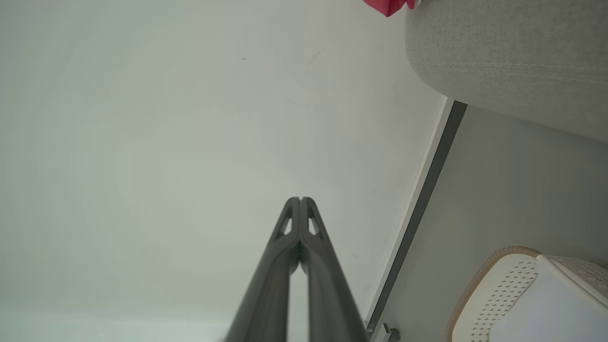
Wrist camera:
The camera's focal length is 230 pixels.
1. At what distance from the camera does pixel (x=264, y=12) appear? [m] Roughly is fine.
approximately 0.49 m
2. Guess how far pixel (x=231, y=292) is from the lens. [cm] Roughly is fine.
approximately 93 cm
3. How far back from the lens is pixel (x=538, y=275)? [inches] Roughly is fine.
approximately 15 in
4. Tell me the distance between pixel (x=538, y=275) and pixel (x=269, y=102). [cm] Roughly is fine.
approximately 65 cm
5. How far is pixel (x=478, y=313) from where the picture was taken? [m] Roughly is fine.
approximately 0.44 m
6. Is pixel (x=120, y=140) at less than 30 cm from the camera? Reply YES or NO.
NO
